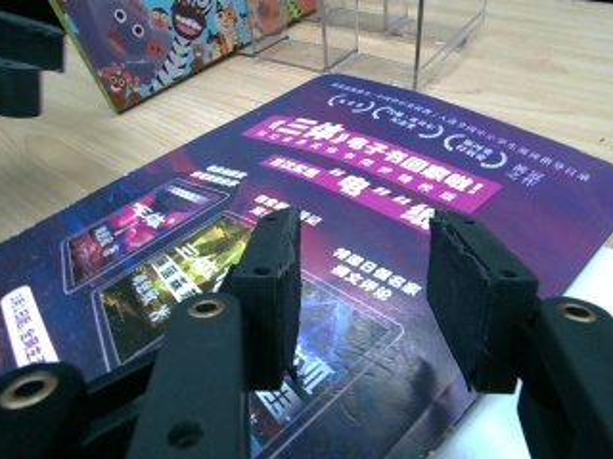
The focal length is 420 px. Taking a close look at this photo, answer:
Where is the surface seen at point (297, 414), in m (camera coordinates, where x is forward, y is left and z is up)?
(0.108, 0.002, -0.048)

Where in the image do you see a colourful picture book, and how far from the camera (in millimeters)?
[175, 39], 351 millimeters

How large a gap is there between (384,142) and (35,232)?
0.16 meters

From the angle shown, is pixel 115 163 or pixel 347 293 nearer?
pixel 347 293

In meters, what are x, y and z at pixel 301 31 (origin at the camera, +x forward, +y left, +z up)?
(0.425, 0.004, 0.203)

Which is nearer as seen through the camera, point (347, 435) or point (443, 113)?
point (347, 435)

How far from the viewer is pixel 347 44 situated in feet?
1.15

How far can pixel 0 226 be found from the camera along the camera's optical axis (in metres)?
0.25

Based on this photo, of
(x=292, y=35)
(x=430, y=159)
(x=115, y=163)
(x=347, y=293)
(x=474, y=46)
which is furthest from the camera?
(x=292, y=35)

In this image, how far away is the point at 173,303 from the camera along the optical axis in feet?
0.45

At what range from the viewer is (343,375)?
0.375 feet

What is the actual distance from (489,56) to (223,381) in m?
0.38

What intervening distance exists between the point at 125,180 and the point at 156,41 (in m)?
0.18

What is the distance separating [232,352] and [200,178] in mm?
149

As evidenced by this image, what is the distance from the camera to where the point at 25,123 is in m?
0.34

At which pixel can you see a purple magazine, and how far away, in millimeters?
(357,192), 168 millimeters

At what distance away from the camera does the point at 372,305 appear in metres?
0.13

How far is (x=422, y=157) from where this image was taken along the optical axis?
0.589ft

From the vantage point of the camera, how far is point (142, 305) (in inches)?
5.49
